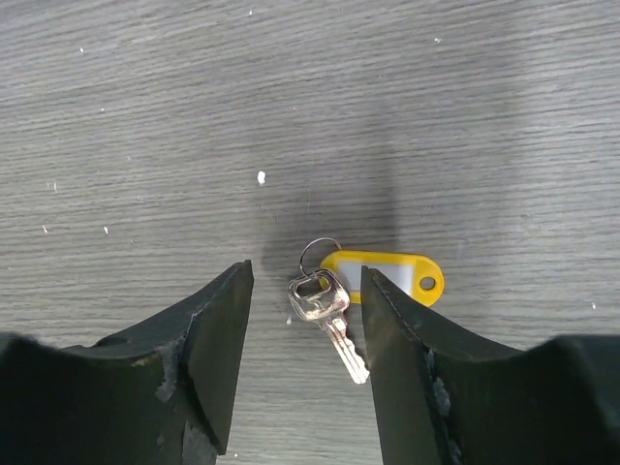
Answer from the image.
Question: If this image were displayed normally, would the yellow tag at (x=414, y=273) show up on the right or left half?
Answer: right

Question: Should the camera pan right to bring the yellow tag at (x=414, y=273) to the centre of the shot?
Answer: yes

